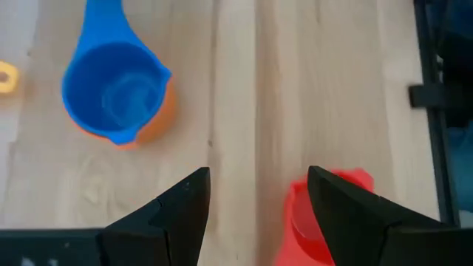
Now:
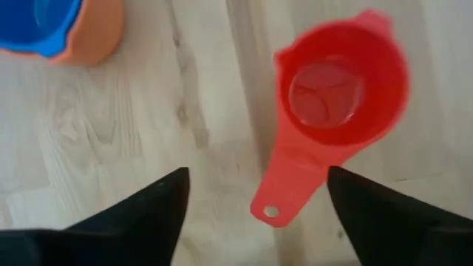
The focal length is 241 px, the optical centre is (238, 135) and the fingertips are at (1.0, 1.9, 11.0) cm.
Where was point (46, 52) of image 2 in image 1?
[116, 140]
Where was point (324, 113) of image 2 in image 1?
[317, 229]
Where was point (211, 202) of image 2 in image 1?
out of view
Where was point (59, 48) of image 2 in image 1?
[129, 139]
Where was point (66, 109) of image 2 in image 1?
[96, 174]
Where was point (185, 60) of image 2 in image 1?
[215, 155]
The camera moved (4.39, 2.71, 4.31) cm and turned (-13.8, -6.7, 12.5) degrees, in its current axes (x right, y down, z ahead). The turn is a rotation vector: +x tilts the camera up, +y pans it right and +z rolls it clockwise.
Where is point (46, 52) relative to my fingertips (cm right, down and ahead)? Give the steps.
In image 1: (116, 140)
Lens distortion: small
With the camera's turn undone = (116, 140) rotated by (13.8, 6.7, -12.5) degrees = (146, 105)
Disparity in x = 146 − 46 = 100 px
Pixels from centre = 146 − 238 = -92 px
Depth = (focal length × move right − pixels from centre × move ahead) ÷ disparity = (241 × 4.39 − (-92) × 4.31) ÷ 100 = (1057.99 − (-396.52)) ÷ 100 = 1454.51 ÷ 100 = 14.5 cm
Right of the camera ≈ -11.7 cm
Down from the camera ≈ -5.1 cm
From the fingertips = (right, down, depth) − fingertips = (-11.7, -5.1, 14.5) − (1.0, 1.9, 11.0) = (-12.7, -7.0, 3.5) cm
Between the fingers? no
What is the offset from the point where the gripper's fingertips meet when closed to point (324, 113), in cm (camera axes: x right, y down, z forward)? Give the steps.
In image 1: (317, 229)
Lens distortion: small
With the camera's turn undone = (317, 229) rotated by (13.8, 6.7, -12.5) degrees = (357, 148)
Disparity in y = 148 − 113 = 35 px
Pixels from centre = 148 − 135 = 13 px
Depth = (focal length × move down − pixels from centre × move ahead) ÷ disparity = (241 × 2.71 − 13 × 4.31) ÷ 35 = (653.11 − 56.03) ÷ 35 = 597.08 ÷ 35 = 17.1 cm
Right of the camera = (x − centre x) × depth ÷ focal length = (324 − 238) × 17.1 ÷ 241 = 6.1 cm
Down from the camera = (y − centre y) × depth ÷ focal length = (113 − 135) × 17.1 ÷ 241 = -1.6 cm
From the fingertips = (right, down, depth) − fingertips = (6.1, -1.6, 17.1) − (1.0, 1.9, 11.0) = (5.1, -3.5, 6.1) cm
Between the fingers? no
